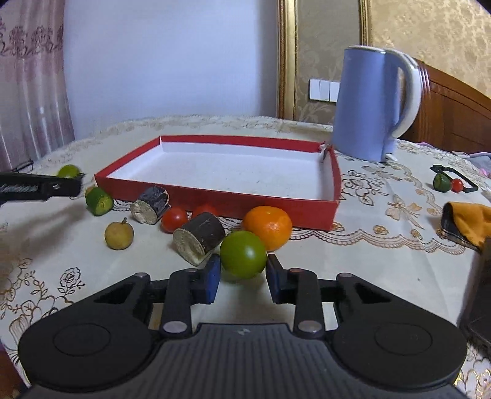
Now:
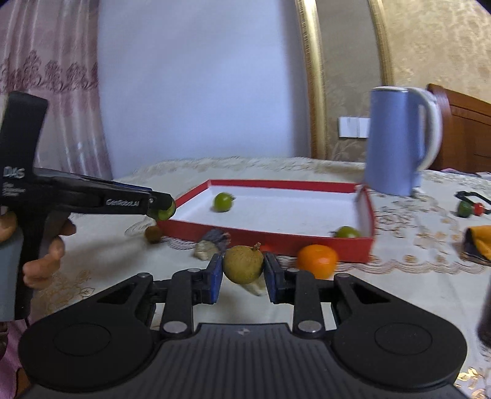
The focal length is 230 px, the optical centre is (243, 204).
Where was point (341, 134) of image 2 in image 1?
[311, 96]
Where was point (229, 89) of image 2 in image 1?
[196, 46]
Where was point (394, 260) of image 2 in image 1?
[362, 230]
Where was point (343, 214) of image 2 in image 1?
[304, 174]
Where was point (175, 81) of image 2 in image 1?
[140, 39]
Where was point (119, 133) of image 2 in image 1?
[81, 95]
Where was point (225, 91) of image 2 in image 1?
[192, 48]
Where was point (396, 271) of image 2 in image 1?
[364, 243]
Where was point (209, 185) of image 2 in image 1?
[161, 141]
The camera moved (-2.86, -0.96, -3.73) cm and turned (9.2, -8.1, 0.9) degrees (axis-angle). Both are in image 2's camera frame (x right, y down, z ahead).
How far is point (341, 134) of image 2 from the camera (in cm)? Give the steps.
In image 1: (311, 96)
Lens distortion: too large to triangulate
Depth ≈ 90.6 cm
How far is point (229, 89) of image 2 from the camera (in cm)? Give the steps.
In image 1: (196, 46)
Lens distortion: too large to triangulate
Depth ≈ 102.3 cm
